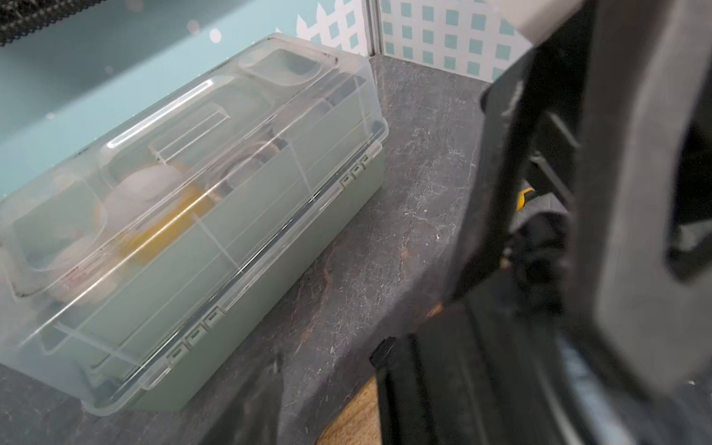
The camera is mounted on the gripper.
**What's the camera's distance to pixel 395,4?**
0.709 m

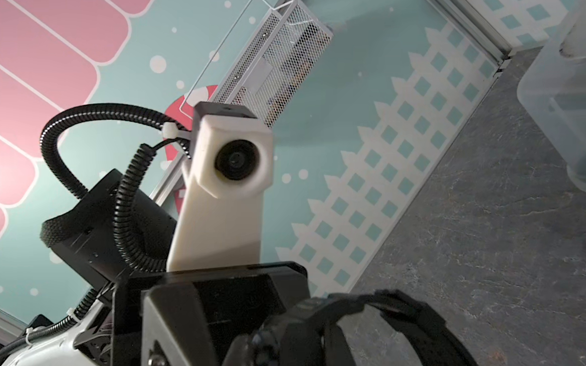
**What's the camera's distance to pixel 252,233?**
0.161 m

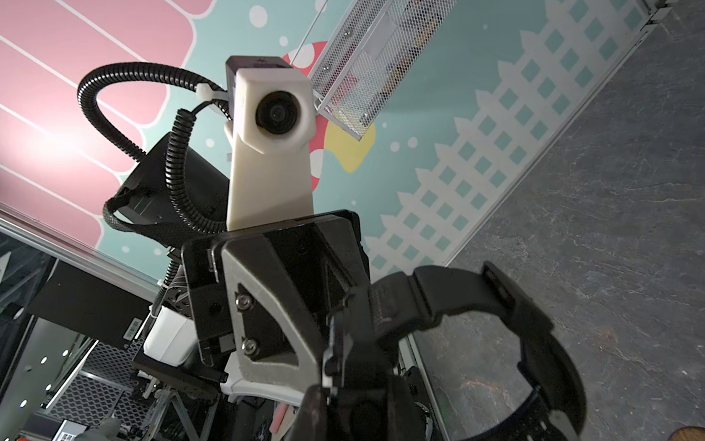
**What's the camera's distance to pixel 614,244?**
0.449 m

